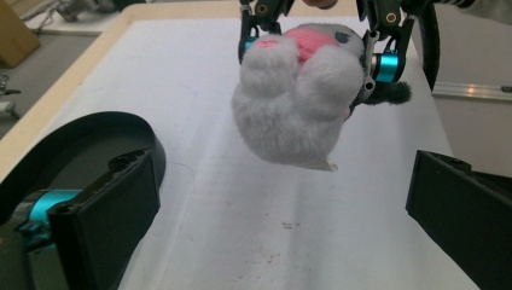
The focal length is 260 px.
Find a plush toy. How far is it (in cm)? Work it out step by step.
Pixel: (300, 87)
Edges: (240, 76), (351, 105)
Size in the image = √((351 − 240)² + (105 − 76)²) = 115 px
Actual size ≈ 4.2 cm
Depth = focal length × actual size ÷ size in the image = 260 × 4.2 ÷ 115 = 9.5 cm
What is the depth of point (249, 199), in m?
0.261
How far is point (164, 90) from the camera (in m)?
0.379
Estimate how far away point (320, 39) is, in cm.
10.1
